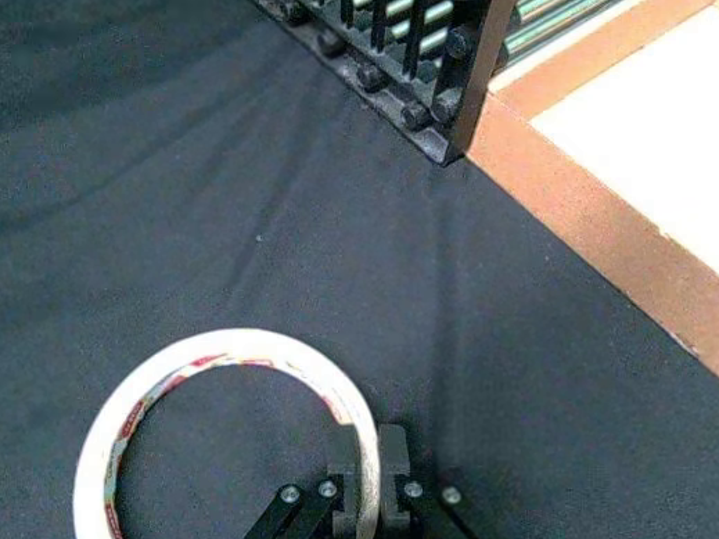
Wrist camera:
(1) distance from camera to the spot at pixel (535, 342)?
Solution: ~20.1 cm
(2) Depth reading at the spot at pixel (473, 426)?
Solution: ~18.4 cm
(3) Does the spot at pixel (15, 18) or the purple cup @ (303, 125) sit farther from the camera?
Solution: There isn't a purple cup in this view.
